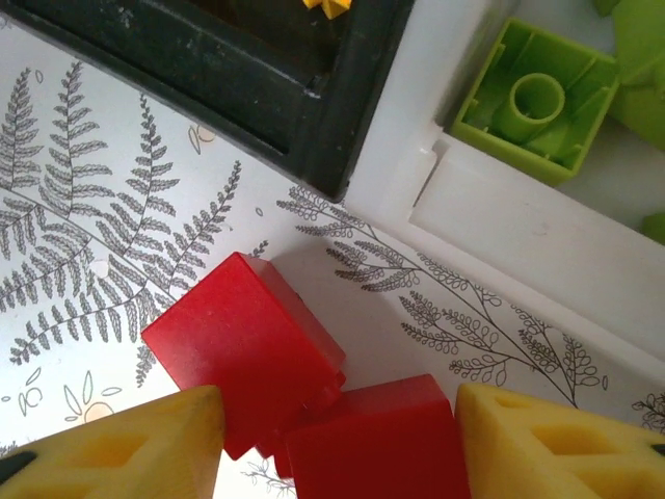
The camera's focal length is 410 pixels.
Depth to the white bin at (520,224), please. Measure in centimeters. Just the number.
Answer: 8.3
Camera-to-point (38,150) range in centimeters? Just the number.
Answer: 14.2
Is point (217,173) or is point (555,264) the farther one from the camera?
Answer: point (217,173)
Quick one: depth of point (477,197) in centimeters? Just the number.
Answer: 8.3
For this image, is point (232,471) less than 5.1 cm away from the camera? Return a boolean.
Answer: false
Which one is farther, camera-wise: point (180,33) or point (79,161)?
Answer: point (79,161)
